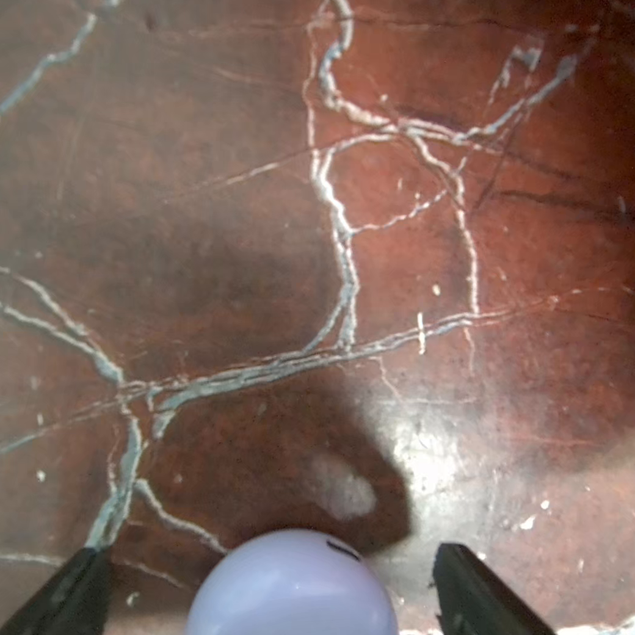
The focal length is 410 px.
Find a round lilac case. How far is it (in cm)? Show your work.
Position in the image: (290, 625)
Opposite edges: (189, 613), (394, 613)
Size in the image = 394 - 189 = 205 px
Real size ≈ 4.3 cm
Depth = focal length · real size / size in the image = 410 · 4.3 / 205 = 8.6 cm
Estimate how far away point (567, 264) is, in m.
0.099
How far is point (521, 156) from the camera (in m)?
0.094
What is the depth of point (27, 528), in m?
0.094
